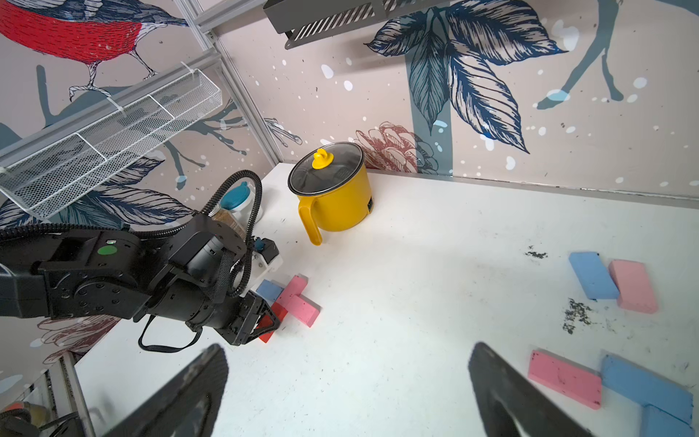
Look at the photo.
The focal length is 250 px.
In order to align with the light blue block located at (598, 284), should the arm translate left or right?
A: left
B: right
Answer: B
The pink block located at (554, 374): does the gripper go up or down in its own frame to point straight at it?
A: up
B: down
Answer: B
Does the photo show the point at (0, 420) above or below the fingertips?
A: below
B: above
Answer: A
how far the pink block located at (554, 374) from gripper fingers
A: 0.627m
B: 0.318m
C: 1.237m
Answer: B
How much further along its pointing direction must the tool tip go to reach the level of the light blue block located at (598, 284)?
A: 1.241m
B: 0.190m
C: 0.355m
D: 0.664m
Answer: B
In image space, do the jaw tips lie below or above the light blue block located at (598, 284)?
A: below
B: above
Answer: A
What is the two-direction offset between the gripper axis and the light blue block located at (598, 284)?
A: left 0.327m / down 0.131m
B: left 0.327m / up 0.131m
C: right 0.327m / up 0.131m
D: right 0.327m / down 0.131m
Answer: D
